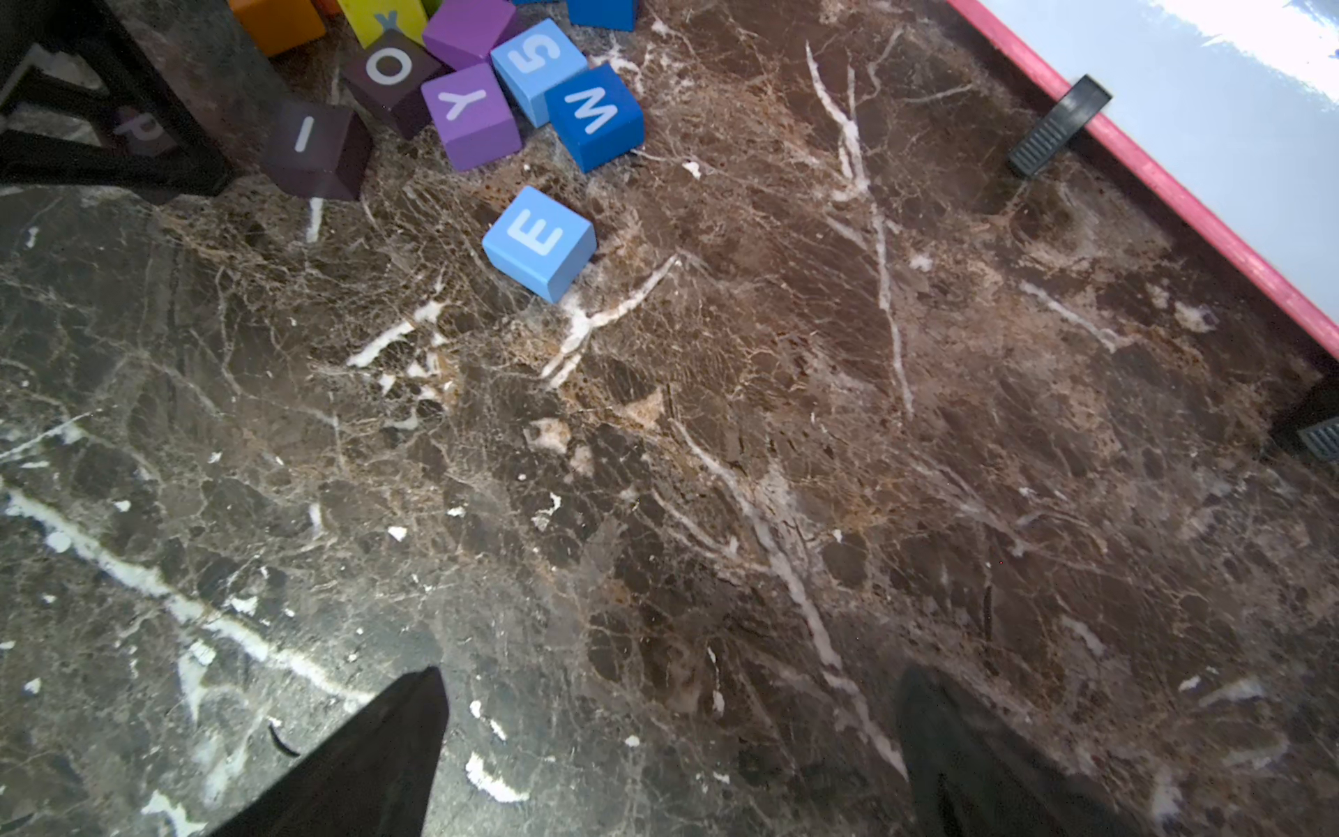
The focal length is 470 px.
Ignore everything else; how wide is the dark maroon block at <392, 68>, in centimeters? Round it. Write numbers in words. Three centimetres
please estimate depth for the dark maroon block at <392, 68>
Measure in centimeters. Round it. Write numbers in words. Nineteen centimetres
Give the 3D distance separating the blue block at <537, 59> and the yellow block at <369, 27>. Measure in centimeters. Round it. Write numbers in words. Seven centimetres
